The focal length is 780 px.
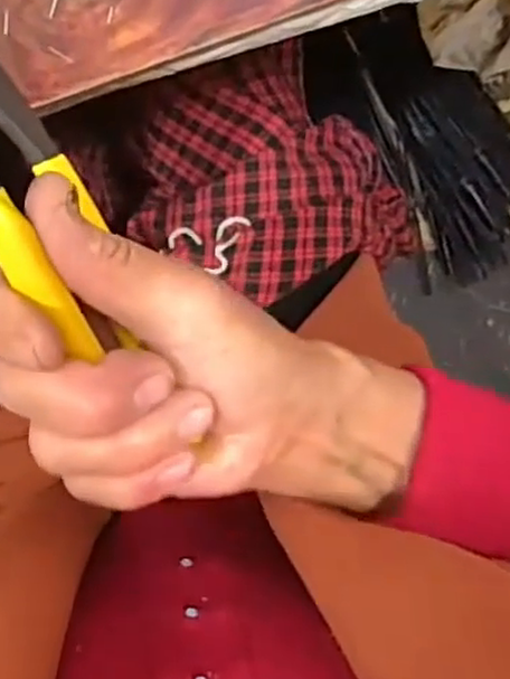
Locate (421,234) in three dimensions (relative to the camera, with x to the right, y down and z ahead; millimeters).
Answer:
(236, -156, 1163)

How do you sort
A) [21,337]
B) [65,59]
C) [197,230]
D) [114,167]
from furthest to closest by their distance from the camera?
[114,167]
[197,230]
[65,59]
[21,337]

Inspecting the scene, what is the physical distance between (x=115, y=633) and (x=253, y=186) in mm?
360

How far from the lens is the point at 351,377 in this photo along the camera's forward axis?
0.915 feet

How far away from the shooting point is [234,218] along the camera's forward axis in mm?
541

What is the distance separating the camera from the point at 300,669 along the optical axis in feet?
0.739

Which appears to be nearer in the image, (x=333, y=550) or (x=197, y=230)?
(x=333, y=550)

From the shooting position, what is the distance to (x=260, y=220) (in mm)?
537

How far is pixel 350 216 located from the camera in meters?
0.557

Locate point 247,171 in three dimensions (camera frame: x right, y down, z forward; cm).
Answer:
(-0.6, -11.9, 54.1)

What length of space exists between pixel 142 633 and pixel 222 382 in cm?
8.2

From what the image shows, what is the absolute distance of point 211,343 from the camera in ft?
0.762

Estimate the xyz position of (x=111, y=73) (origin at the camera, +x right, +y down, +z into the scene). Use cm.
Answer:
(-7.1, -13.2, 36.8)

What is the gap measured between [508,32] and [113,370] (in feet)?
3.399

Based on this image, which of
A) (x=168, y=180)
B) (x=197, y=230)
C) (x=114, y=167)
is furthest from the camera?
(x=114, y=167)

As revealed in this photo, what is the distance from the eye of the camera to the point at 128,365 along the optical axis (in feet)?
0.719

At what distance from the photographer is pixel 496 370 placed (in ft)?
4.005

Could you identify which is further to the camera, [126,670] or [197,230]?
[197,230]

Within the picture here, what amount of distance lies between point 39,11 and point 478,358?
0.968 meters

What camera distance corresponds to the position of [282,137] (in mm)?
575

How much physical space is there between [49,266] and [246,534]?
141 millimetres

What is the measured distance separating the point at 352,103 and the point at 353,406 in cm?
93.6

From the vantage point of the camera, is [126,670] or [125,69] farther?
[125,69]
